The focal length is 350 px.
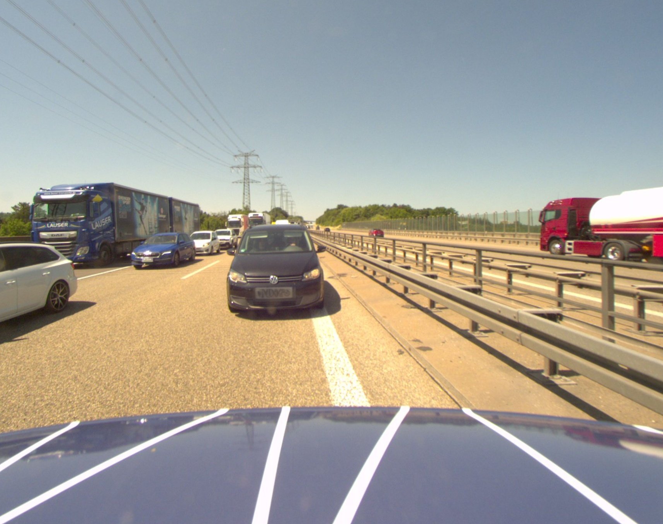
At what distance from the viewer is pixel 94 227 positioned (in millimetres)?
13961

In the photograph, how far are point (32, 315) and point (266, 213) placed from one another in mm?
49715

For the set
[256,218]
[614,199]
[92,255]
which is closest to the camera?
[92,255]

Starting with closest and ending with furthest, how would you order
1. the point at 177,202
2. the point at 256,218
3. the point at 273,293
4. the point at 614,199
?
the point at 273,293 → the point at 614,199 → the point at 177,202 → the point at 256,218

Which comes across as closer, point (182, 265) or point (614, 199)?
point (182, 265)

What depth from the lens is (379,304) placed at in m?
7.32

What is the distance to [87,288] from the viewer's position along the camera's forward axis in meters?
9.83

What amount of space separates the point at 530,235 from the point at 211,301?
1461 inches

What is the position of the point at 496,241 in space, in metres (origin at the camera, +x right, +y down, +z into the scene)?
(17.84, -2.47, 41.91)

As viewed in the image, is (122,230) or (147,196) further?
(147,196)

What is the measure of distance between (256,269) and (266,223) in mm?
47307

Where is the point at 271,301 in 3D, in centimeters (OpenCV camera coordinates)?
(-103, 64, 570)

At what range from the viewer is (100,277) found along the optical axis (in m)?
12.0

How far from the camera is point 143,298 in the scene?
8.34 metres

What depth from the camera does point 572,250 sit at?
20.9 m

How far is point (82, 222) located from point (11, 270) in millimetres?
9693

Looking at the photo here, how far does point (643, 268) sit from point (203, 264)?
19.5 metres

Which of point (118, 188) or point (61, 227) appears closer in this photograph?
point (61, 227)

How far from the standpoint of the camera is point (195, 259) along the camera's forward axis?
55.0 feet

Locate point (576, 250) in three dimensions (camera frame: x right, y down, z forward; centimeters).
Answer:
(1283, -74, 2078)

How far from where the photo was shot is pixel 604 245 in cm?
1872

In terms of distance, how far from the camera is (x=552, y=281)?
710 cm

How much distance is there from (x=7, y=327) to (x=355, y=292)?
6.74 metres
